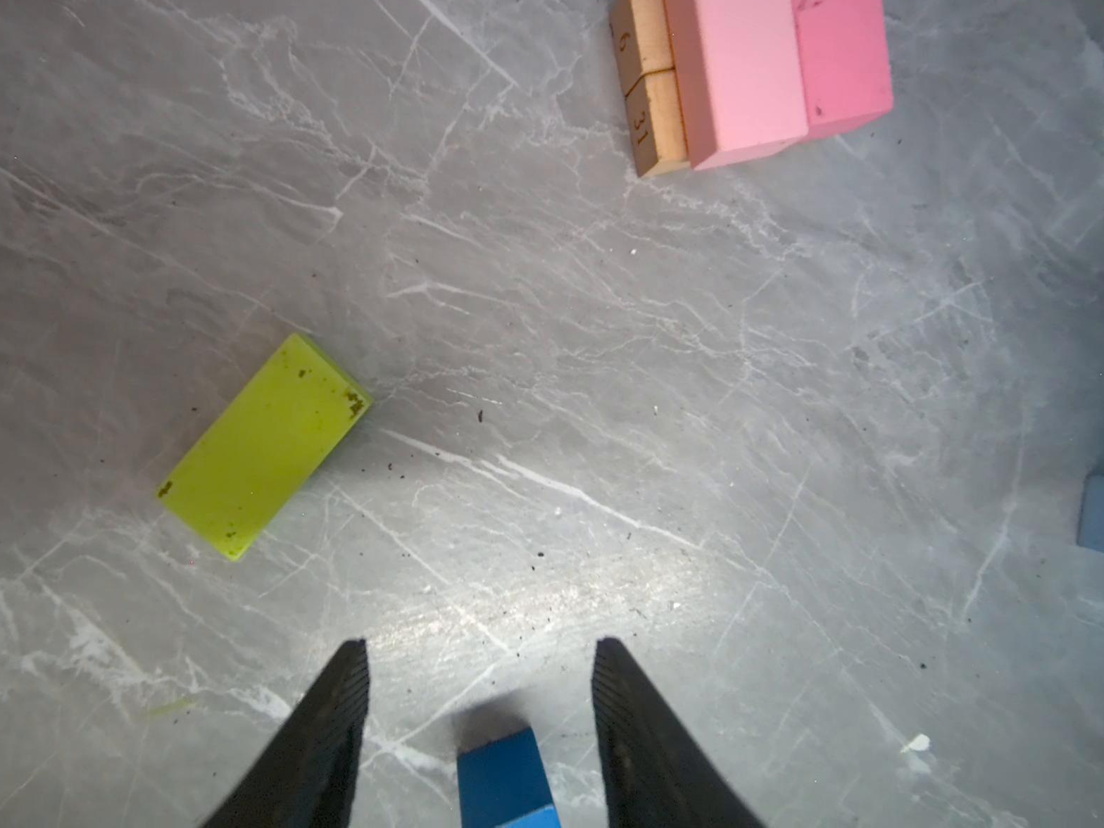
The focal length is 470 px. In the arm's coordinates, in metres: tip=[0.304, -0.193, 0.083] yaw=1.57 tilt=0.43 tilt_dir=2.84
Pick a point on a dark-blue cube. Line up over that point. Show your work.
Dark-blue cube: pixel (503, 781)
Where the gripper would land: (450, 542)
Error right in the image ≈ 0.016 m
Error up in the image ≈ -0.073 m
Image right, in the arm's axes = (cos(yaw), sin(yaw)) = (cos(1.57), sin(1.57)) = (0.001, 1.000)
Image up, in the arm's axes = (-sin(yaw), cos(yaw)) = (-1.000, 0.001)
Move = error right × image right + error up × image up = 0.016 × (0.001, 1.000) + (-0.073) × (-1.000, 0.001) = (0.073, 0.016) m
Target = tip + move = (0.304, -0.193) + (0.073, 0.016) = (0.377, -0.177) m
Length of the move = √(0.073² + 0.016²) = 0.075 m
Lined up before moving (within 0.02 m)? 0.075 ≥ 0.02, so no
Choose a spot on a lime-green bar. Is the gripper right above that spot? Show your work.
Lime-green bar: pixel (264, 445)
Where the gripper would land: (450, 542)
Error right in the image ≈ -0.056 m
Error up in the image ≈ 0.035 m
Image right, in the arm's axes = (cos(yaw), sin(yaw)) = (cos(1.57), sin(1.57)) = (0.001, 1.000)
Image up, in the arm's axes = (-sin(yaw), cos(yaw)) = (-1.000, 0.001)
Move = error right × image right + error up × image up = -0.056 × (0.001, 1.000) + 0.035 × (-1.000, 0.001) = (-0.035, -0.056) m
Target = tip + move = (0.304, -0.193) + (-0.035, -0.056) = (0.269, -0.249) m
Length of the move = √((-0.035)² + (-0.056)²) = 0.066 m
Lined up (within 0.02 m)? 0.066 ≥ 0.02, so no
